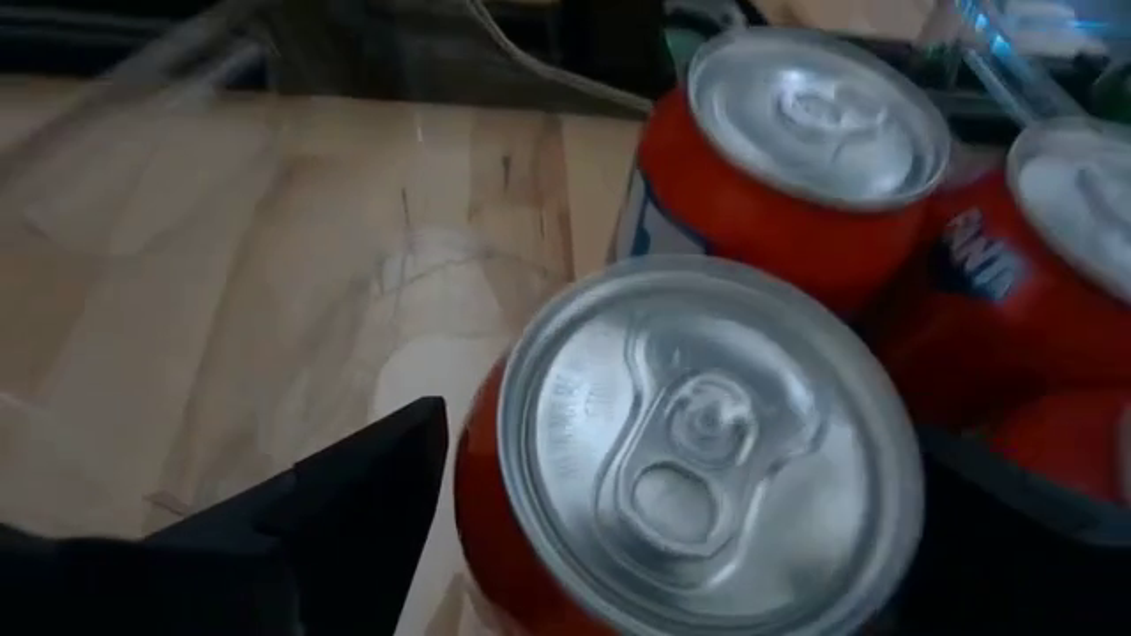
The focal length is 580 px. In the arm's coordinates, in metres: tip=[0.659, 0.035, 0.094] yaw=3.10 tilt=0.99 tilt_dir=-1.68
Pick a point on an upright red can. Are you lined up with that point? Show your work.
Upright red can: pixel (697, 440)
Going straight down, the gripper lands at: (628, 420)
Gap right in the picture ≈ 0.003 m
Gap up in the picture ≈ -0.019 m
Picture right, in the arm's axes = (cos(yaw), sin(yaw)) = (cos(3.10), sin(3.10)) = (-0.999, 0.042)
Picture up, in the arm's axes = (-sin(yaw), cos(yaw)) = (-0.042, -0.999)
Move = gap right * picture right + gap up * picture up = 0.003 * (-0.999, 0.042) + (-0.019) * (-0.042, -0.999) = (-0.002, 0.019) m
Goal = tip + move = (0.659, 0.035) + (-0.002, 0.019) = (0.657, 0.054) m
Distance to move = sqrt((-0.002)^2 + 0.019^2) = 0.019 m
Lined up (within 0.02 m)? 0.019 < 0.02, so yes
